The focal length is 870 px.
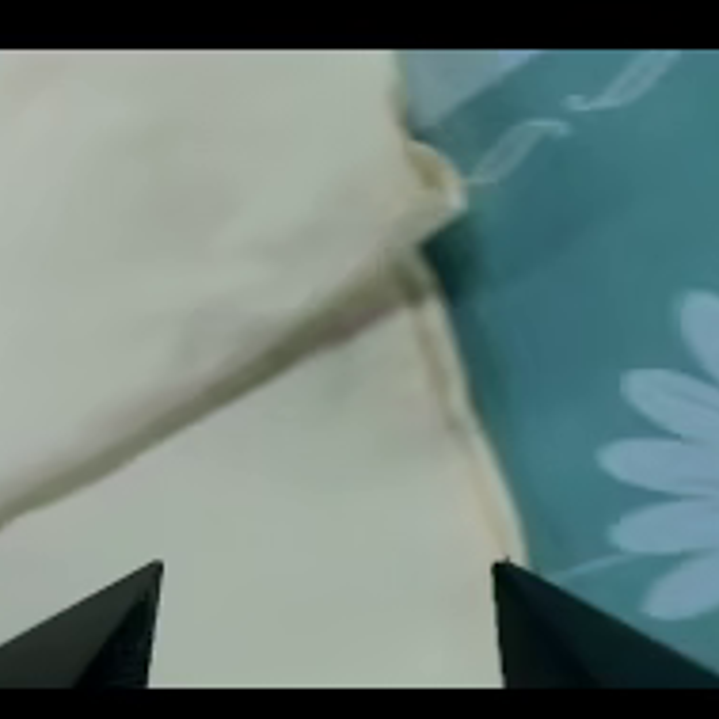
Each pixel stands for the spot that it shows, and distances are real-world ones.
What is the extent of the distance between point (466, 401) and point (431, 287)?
33 millimetres

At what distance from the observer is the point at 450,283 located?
24.4 centimetres

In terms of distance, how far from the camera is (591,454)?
0.230 m

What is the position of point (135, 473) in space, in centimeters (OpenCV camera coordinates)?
(-8.2, 4.2, 31.3)

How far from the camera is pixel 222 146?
27.7cm

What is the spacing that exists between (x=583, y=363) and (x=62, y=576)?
0.223m

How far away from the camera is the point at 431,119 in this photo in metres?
0.243

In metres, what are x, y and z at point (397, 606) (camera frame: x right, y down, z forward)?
(0.012, 0.076, 0.265)

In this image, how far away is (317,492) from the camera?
0.275 m

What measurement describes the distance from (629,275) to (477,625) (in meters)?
0.108

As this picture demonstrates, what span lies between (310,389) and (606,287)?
9.5 cm

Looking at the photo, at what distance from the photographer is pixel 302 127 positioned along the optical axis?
0.861 ft

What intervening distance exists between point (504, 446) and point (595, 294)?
4.8cm

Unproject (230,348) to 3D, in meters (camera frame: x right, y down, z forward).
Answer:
(-0.042, -0.004, 0.285)

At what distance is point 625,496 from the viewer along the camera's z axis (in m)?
0.226

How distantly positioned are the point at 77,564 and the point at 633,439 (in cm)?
21.8

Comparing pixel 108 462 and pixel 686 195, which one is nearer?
pixel 686 195

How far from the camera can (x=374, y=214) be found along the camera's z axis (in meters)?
0.254

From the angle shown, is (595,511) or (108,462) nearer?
(595,511)

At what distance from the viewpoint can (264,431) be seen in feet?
0.926

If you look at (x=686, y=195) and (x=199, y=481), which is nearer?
(x=686, y=195)
